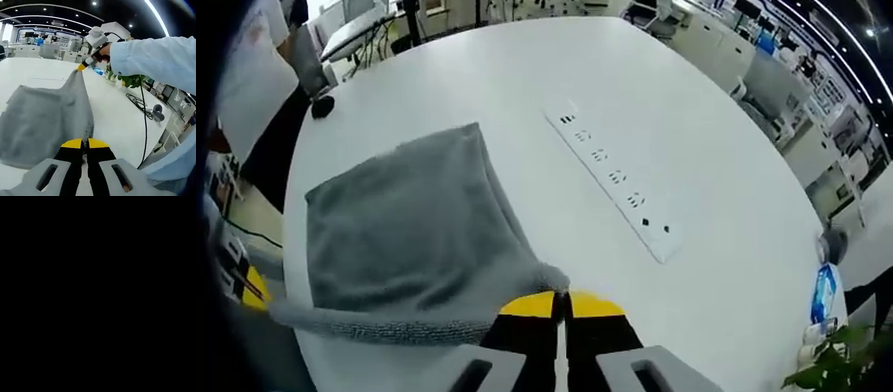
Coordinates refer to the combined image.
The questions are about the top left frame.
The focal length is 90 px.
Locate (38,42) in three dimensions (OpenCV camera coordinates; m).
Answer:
(-2.166, -2.164, 2.196)

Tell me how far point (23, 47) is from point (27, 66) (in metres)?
2.231

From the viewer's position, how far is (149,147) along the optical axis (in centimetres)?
30.7

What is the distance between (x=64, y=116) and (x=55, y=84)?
0.783 feet

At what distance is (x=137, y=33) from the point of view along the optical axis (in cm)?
295.1

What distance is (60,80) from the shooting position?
48.6 centimetres

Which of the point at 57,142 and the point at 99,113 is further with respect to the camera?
the point at 99,113

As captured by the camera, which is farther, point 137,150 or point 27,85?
point 27,85

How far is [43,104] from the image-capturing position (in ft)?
0.900

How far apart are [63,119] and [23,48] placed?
2.821 metres

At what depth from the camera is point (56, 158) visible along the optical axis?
0.056m

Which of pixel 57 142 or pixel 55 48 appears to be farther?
pixel 55 48

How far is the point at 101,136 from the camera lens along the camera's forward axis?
10.67 inches

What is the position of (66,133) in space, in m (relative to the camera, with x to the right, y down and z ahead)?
(-0.089, 0.104, 0.224)

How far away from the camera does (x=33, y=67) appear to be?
52.1cm

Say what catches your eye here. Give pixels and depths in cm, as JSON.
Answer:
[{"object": "light blue sleeve", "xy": [156, 57], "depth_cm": 16.4}]

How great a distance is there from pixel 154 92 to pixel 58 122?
175.46 inches

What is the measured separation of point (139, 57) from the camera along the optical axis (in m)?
0.202
